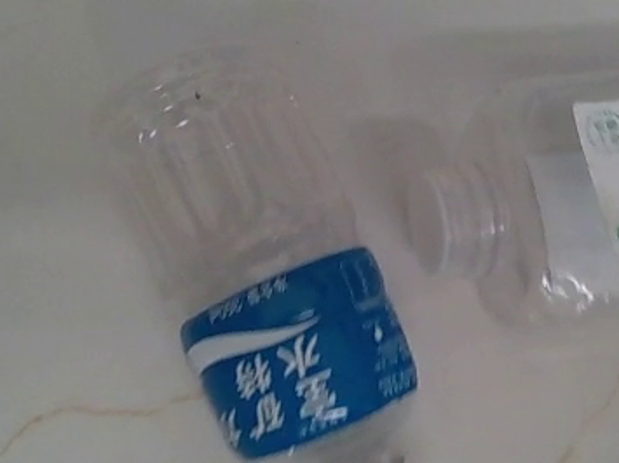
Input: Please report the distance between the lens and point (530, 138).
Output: 226mm
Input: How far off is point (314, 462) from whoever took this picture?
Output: 218mm
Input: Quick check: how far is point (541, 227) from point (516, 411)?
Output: 76mm
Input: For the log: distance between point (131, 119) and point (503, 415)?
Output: 164mm
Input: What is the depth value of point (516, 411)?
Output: 248mm
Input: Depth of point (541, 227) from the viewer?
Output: 217mm
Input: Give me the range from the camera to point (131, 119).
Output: 208mm
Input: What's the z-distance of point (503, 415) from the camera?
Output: 247mm
